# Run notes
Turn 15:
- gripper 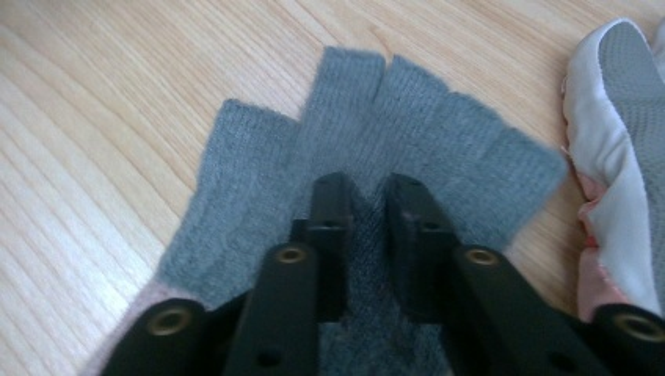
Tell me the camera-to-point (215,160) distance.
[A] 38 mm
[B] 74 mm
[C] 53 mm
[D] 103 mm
D
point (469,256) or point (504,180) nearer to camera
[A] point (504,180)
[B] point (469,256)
B
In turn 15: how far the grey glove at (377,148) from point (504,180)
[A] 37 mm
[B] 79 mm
A
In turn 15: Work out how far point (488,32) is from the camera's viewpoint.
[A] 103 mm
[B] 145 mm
B
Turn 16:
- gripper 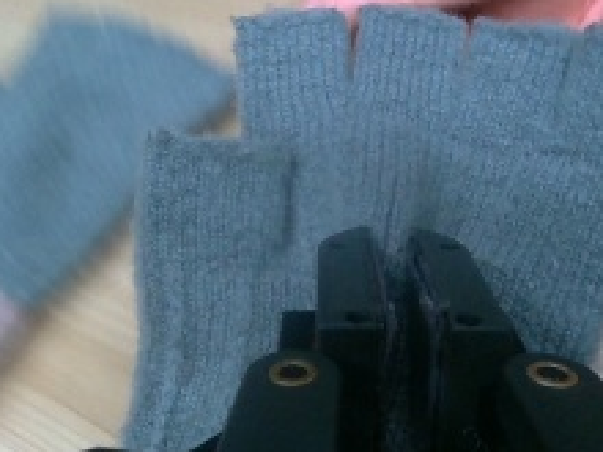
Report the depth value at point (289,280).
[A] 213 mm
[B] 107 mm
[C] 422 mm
B
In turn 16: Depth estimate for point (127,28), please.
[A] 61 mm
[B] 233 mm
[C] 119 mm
B
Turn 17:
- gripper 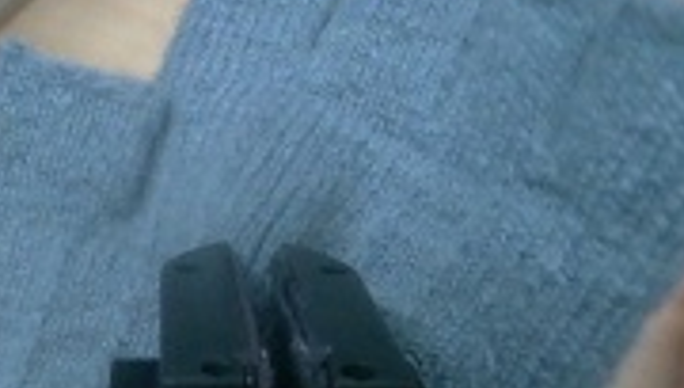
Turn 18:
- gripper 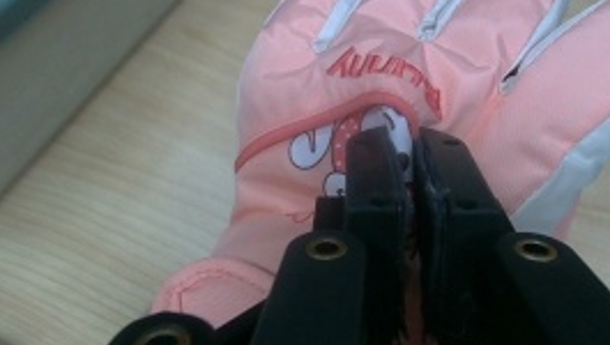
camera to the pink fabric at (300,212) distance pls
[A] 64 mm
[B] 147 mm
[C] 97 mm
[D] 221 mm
B
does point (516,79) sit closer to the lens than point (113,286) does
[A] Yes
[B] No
A
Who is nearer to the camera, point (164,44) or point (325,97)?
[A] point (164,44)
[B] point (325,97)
B
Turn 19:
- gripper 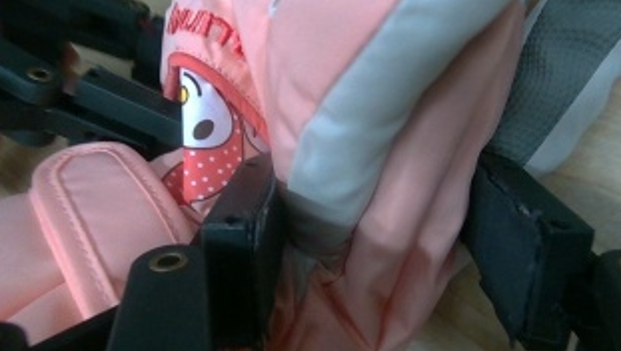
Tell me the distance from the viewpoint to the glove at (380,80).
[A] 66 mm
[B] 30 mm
A
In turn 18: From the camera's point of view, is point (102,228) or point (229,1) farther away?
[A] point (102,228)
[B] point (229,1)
B
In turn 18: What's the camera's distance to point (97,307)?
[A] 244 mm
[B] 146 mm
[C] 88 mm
A
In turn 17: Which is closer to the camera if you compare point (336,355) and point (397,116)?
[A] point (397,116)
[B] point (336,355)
B
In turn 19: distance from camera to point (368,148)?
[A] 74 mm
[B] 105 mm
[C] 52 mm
A
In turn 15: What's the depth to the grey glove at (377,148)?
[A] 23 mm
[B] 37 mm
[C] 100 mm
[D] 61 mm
C
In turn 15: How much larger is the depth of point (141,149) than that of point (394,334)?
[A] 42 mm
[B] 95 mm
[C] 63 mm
A
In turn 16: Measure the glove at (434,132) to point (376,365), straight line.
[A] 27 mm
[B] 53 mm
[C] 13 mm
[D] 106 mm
B
